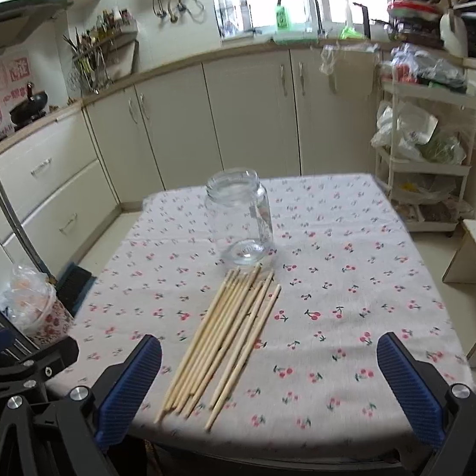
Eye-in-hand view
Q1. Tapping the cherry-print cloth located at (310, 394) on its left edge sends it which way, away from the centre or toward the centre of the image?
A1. away from the centre

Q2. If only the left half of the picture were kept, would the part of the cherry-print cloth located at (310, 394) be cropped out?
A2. yes

